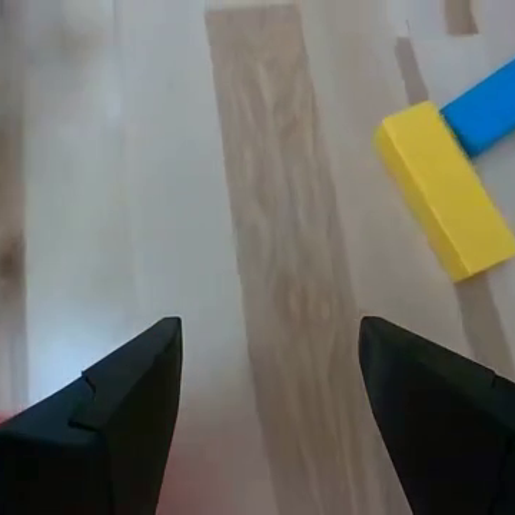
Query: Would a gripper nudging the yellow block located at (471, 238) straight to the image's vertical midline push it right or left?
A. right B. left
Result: B. left
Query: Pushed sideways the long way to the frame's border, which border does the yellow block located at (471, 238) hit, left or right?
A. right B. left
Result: B. left
